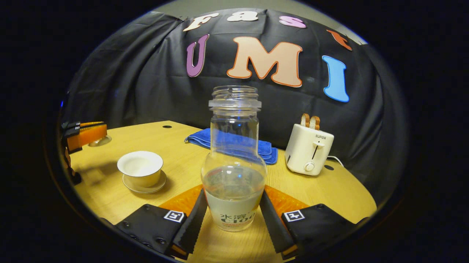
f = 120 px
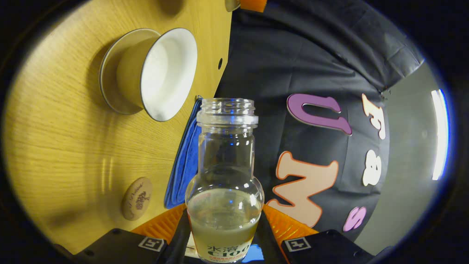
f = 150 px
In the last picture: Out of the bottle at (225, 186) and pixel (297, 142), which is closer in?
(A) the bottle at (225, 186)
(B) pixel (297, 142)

A

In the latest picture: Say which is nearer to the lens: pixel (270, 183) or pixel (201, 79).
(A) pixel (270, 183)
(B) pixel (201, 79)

B

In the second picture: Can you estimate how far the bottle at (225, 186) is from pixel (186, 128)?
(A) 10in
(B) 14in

B

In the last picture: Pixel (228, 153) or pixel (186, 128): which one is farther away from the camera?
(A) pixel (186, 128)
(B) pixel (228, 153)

A

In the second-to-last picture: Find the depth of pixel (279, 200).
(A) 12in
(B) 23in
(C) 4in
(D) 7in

C

